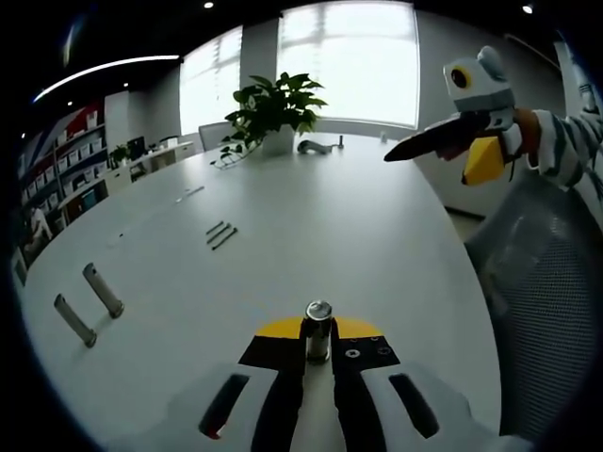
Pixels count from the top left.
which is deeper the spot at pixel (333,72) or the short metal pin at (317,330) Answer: spot at pixel (333,72)
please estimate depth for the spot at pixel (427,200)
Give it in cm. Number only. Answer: 38.9
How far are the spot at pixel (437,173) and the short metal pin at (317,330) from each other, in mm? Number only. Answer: 2402
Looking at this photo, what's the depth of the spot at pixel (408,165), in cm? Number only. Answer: 68.8
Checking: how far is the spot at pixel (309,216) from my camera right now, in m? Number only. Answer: 0.316
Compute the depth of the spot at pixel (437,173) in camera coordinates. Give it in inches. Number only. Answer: 75.6
